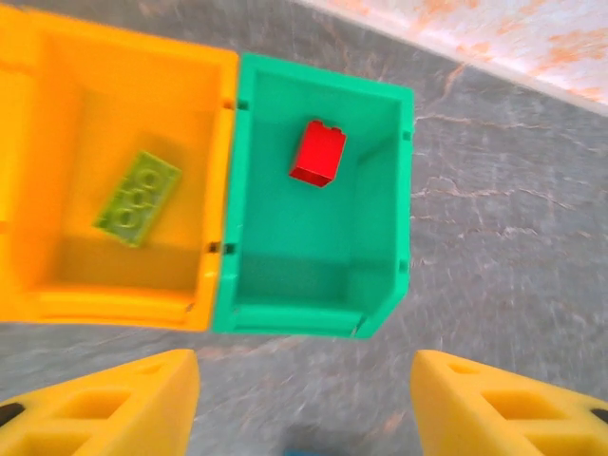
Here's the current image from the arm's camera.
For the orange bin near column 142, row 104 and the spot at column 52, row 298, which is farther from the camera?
the orange bin near column 142, row 104
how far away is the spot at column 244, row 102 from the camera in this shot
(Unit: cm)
23.2 cm
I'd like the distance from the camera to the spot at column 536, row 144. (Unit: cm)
37.8 cm
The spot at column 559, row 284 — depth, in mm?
368 mm
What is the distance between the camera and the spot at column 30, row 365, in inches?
10.2 in
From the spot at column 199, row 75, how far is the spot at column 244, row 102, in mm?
42 mm
